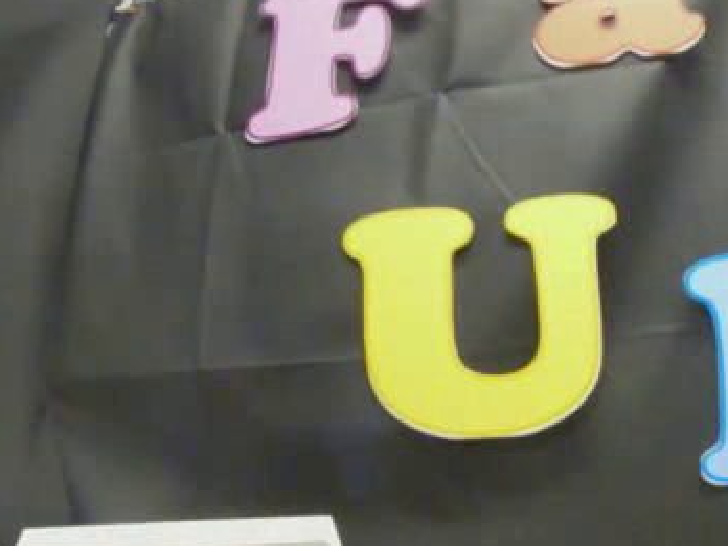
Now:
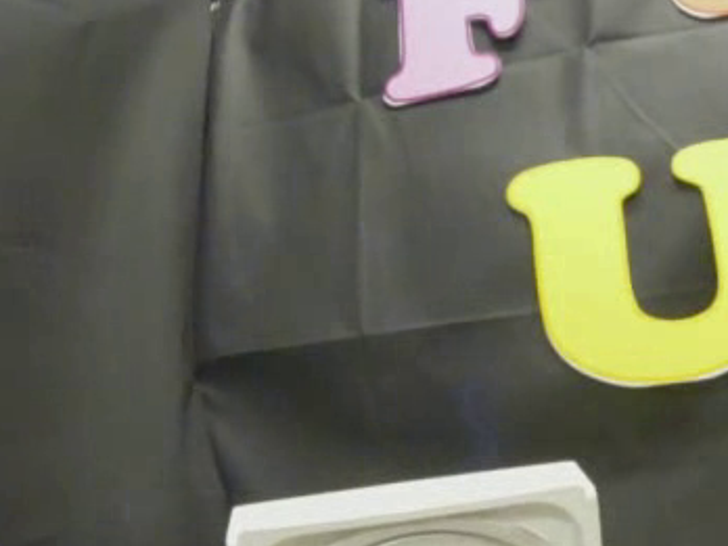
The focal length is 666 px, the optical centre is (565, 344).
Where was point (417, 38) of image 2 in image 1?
[284, 75]
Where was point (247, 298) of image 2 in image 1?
[100, 325]
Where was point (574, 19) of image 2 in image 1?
[435, 63]
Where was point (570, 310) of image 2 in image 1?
[392, 359]
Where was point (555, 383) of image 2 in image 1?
[380, 429]
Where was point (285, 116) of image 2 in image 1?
[156, 145]
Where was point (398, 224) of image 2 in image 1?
[242, 262]
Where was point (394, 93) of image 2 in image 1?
[255, 130]
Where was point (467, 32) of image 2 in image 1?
[332, 72]
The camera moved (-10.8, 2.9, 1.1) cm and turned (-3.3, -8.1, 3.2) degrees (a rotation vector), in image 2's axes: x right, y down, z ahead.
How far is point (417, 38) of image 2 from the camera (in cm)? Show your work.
Match in image 1: (284, 75)
Lens distortion: too large to triangulate
Depth ~ 93.9 cm
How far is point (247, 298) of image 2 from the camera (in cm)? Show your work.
Match in image 1: (100, 325)
Lens distortion: too large to triangulate
Depth ~ 93.8 cm
